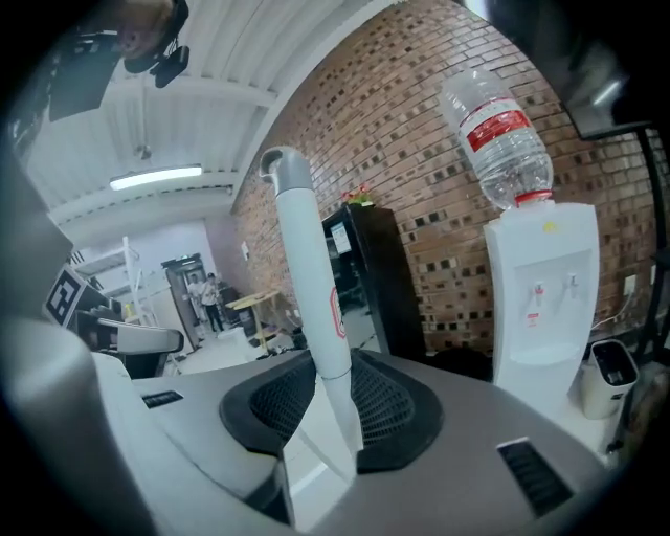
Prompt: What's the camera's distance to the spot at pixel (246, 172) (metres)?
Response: 1.979 m

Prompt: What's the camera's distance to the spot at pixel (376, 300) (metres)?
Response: 0.574 m

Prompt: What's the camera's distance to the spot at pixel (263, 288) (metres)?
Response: 2.541 m

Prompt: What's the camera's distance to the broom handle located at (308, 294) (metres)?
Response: 0.080 m

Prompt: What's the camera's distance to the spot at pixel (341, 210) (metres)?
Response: 0.578 m

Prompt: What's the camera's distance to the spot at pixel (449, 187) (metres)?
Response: 0.630 m

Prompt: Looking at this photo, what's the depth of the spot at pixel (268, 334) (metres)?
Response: 1.959 m

